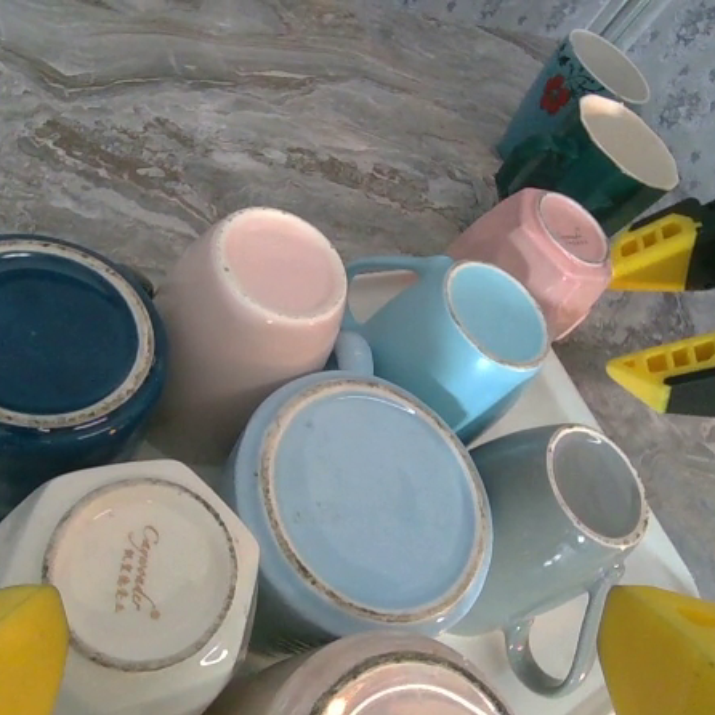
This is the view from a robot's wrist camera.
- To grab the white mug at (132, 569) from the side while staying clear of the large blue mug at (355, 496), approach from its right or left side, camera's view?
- left
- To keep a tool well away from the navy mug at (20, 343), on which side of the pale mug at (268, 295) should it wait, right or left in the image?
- right
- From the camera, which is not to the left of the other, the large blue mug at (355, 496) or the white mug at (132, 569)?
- the large blue mug
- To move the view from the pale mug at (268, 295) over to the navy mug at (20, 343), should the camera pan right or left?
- left
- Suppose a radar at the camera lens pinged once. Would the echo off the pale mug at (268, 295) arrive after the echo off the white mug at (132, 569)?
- yes
